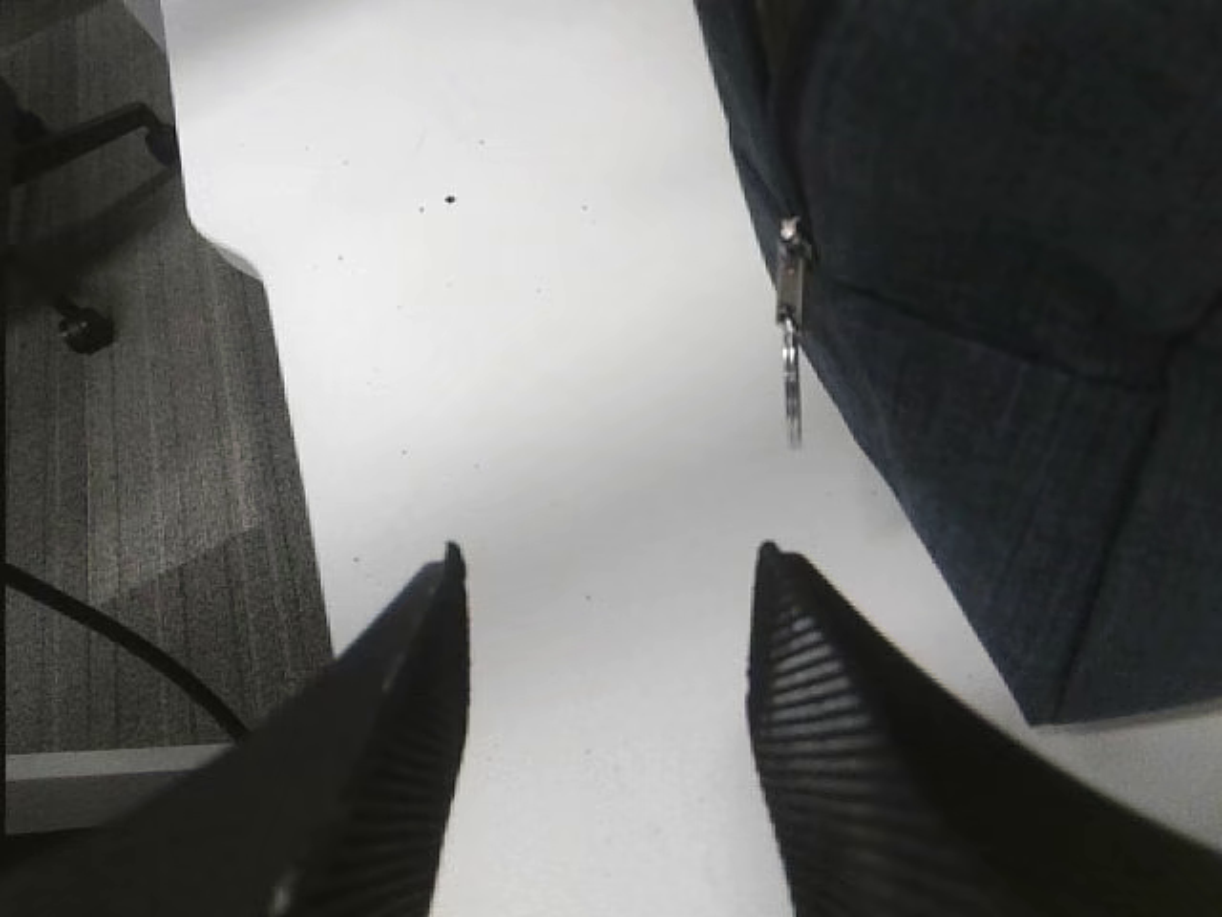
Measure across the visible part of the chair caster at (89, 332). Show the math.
Physical size ~ 8.5 cm
Opposite edges: (60, 322), (110, 339)
Apparent size = sqrt((110 - 60)**2 + (339 - 322)**2) = 53 px
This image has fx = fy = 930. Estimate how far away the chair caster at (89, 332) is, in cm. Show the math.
Distance from the camera = focal length * physical size / apparent size = 930 * 8.5 / 53 = 149.2 cm
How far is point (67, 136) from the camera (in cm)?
176.5
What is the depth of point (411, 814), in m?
0.091
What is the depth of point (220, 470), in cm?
138.2
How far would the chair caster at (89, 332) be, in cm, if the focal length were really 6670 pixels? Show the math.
Distance from the camera = focal length * physical size / apparent size = 6670 * 8.5 / 53 = 1069.7 cm
